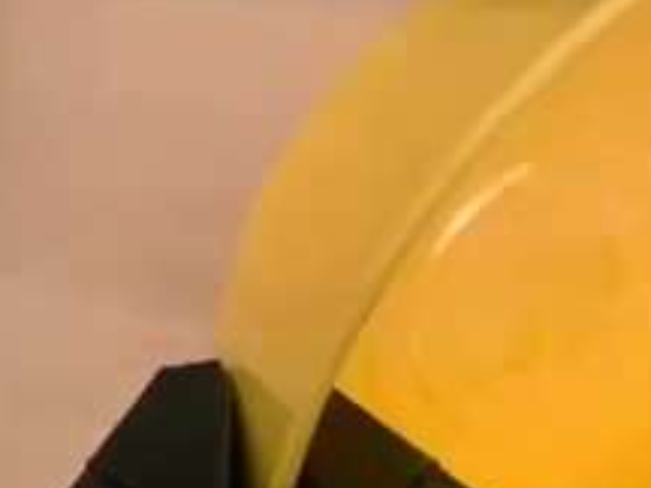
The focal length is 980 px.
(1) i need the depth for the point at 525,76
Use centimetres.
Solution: 8.0 centimetres from the camera.
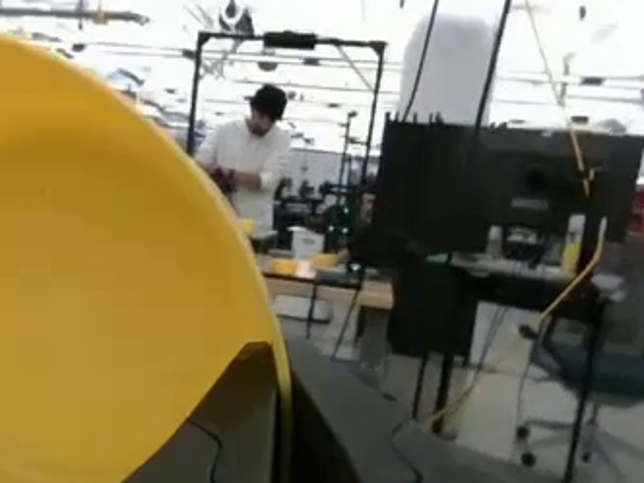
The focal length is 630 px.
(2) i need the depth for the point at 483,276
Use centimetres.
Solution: 247.9 centimetres from the camera.
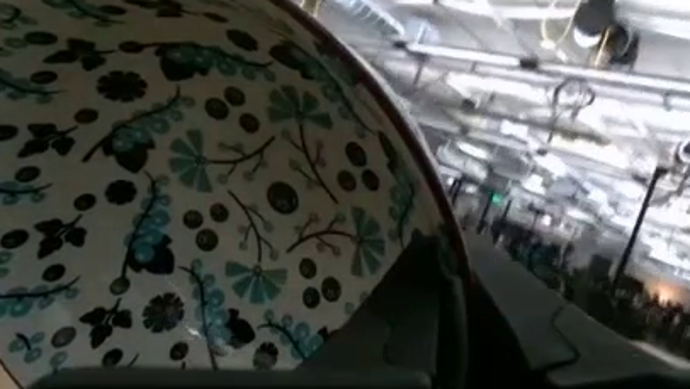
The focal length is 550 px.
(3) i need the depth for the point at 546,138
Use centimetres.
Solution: 451.5 centimetres from the camera.
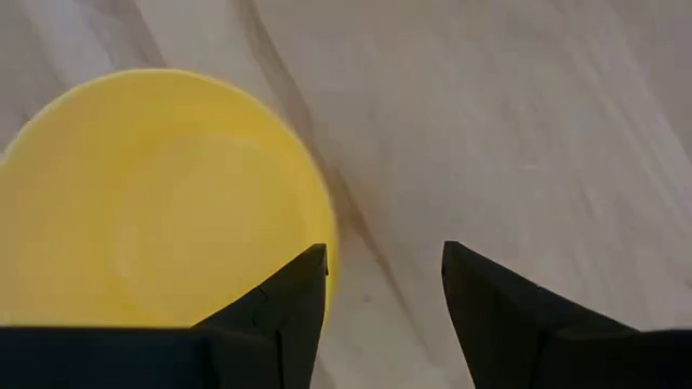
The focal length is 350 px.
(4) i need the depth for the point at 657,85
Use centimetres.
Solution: 15.1 centimetres from the camera.
